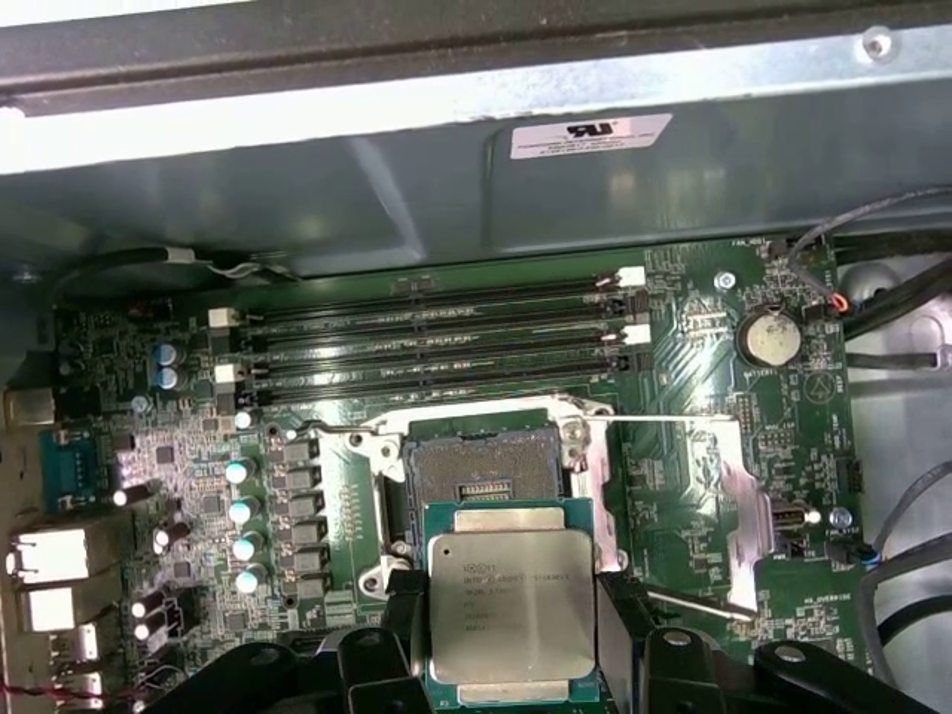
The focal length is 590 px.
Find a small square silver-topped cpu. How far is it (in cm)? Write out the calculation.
Position in the image: (510, 594)
Endpoints: (510, 532), (514, 681)
Apparent size = sqrt((514 - 510)**2 + (681 - 532)**2) = 149 px
True size ~ 3.7 cm
Depth = focal length * true size / apparent size = 590 * 3.7 / 149 = 14.7 cm
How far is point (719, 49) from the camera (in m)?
0.076
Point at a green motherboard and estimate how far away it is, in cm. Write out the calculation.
Position in the image: (216, 400)
Endpoints: (46, 469), (852, 451)
Apparent size = sqrt((852 - 46)**2 + (469 - 451)**2) = 806 px
True size ~ 30.4 cm
Depth = focal length * true size / apparent size = 590 * 30.4 / 806 = 22.3 cm
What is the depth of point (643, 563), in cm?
22.4
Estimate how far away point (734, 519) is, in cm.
22.4
